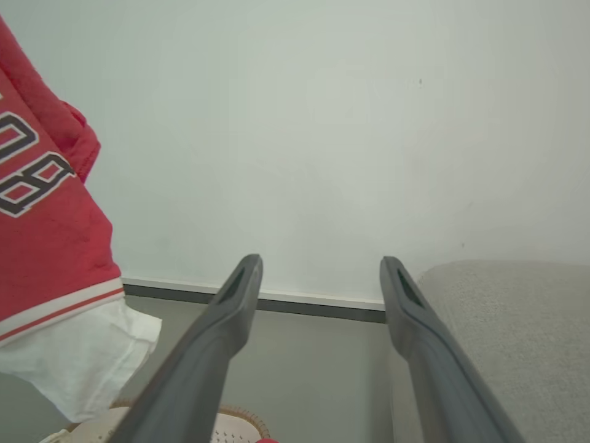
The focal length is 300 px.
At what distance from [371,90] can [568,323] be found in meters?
0.50

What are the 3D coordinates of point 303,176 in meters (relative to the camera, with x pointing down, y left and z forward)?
(-0.100, -0.021, 0.689)

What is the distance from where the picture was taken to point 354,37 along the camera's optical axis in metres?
0.57

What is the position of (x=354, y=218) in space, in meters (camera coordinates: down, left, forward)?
(-0.008, -0.140, 0.698)

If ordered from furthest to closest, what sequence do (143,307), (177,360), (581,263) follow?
(143,307) → (581,263) → (177,360)

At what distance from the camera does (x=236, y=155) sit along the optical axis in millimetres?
705

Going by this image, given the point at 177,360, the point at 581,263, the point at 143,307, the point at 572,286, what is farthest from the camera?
the point at 143,307

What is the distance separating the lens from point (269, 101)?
646 millimetres

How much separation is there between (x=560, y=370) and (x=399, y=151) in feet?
1.58

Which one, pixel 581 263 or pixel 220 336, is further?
pixel 581 263

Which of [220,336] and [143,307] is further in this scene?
[143,307]

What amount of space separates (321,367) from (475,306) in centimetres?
43.7

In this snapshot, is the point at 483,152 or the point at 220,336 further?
the point at 483,152

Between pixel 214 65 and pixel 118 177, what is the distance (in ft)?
1.22

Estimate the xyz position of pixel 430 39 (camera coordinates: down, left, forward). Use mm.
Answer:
(-331, -246, 543)

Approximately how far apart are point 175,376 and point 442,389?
5.8 cm

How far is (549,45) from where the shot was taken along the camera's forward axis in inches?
19.58

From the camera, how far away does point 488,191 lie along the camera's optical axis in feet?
2.00

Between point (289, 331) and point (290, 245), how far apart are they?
23.3cm

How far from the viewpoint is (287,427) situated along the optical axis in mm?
544

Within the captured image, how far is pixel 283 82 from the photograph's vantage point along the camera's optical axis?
627 millimetres

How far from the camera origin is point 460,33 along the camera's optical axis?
20.77 inches

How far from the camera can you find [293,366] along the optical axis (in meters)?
0.68
